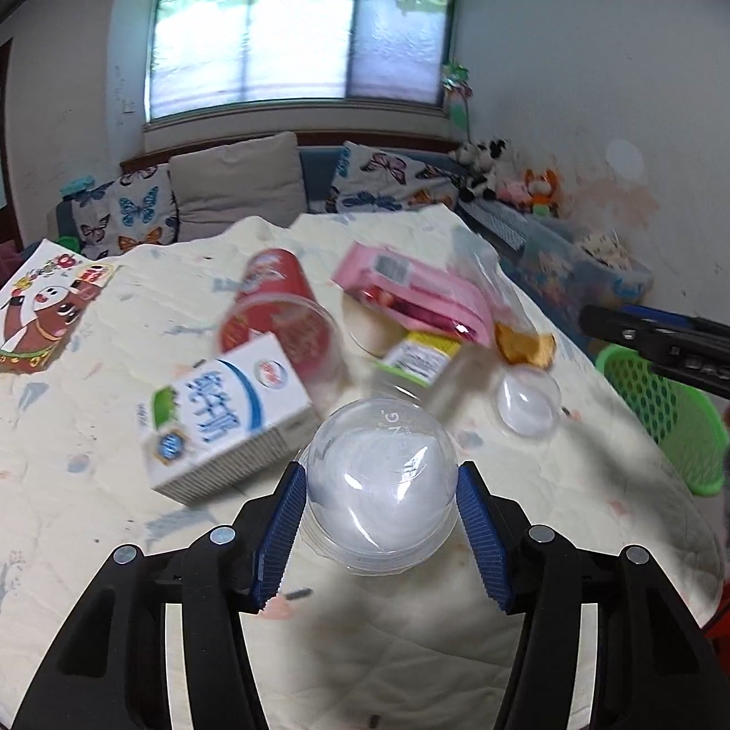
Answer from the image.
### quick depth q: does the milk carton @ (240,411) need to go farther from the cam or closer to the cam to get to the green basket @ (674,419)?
farther

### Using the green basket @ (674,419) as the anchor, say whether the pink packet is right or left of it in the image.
left

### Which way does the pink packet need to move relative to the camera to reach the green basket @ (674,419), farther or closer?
farther

